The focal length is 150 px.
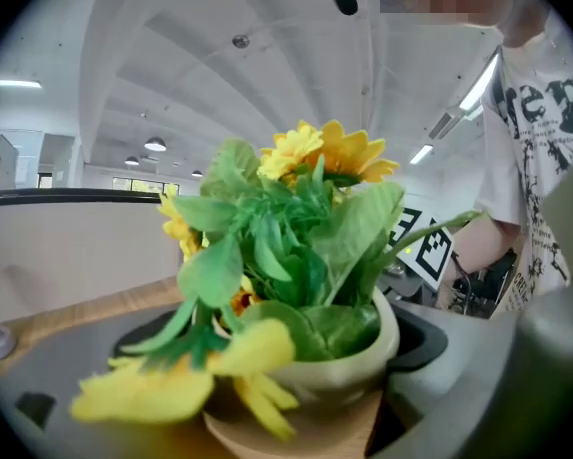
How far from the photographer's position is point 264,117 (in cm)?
363.4

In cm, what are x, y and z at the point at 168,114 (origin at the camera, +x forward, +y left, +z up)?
(280.9, 316.8, 307.7)

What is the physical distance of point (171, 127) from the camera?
3.38m

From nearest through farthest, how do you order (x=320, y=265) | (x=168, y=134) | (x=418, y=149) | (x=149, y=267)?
1. (x=320, y=265)
2. (x=149, y=267)
3. (x=418, y=149)
4. (x=168, y=134)

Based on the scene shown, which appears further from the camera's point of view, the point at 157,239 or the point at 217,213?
the point at 157,239

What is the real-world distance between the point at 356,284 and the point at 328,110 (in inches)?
172.19

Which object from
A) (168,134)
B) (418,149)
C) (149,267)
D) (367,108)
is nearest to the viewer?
(149,267)

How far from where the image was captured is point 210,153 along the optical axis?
17.246 feet

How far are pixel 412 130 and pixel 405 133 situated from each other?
0.781ft

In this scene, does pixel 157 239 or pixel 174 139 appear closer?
pixel 157 239

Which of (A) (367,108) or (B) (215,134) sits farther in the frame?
(B) (215,134)

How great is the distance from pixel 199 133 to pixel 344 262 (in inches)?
229.10

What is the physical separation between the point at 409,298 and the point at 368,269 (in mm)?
96

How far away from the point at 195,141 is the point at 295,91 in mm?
3903

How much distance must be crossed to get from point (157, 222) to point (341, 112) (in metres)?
4.33

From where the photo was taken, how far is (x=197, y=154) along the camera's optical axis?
17.029ft

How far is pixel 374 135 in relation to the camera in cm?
348.5

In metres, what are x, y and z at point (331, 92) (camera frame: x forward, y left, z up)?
(2.460, -0.949, 2.920)

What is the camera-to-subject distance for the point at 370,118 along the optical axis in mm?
2680

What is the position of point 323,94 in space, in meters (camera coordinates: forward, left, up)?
(2.567, -0.798, 2.947)

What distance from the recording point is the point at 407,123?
2404mm

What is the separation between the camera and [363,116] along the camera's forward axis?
8.816 feet

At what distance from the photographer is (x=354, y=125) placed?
344.4 centimetres
